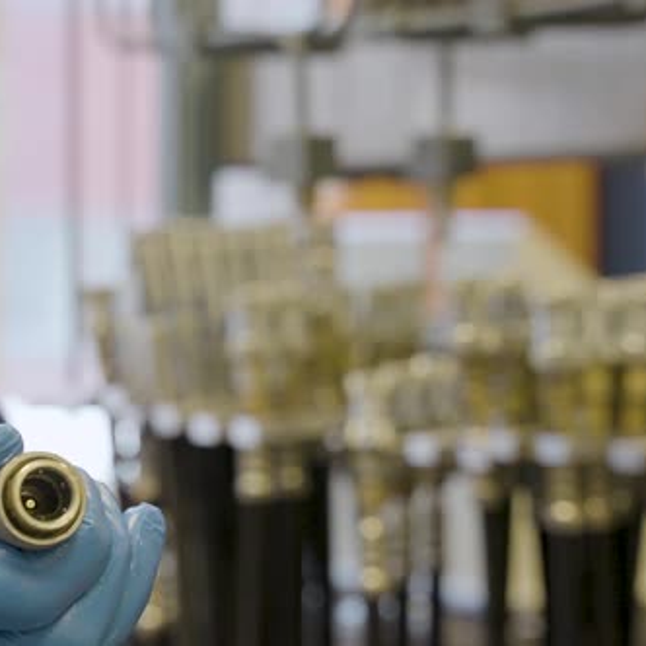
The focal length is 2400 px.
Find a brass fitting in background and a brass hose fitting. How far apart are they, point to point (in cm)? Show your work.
Brass fitting in background: pixel (376, 481), depth ≈ 133.7 cm
Brass hose fitting: pixel (30, 504), depth ≈ 70.8 cm
Offset across the image ≈ 17.1 cm
Depth offset = 133.7 - 70.8 = 62.9 cm
Straight-line distance = √(offset across the image² + depth offset²) = √(17.1² + 62.9²) = 65.2 cm
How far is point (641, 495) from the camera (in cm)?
125.1
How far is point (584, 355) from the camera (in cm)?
121.0
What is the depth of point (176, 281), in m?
1.427
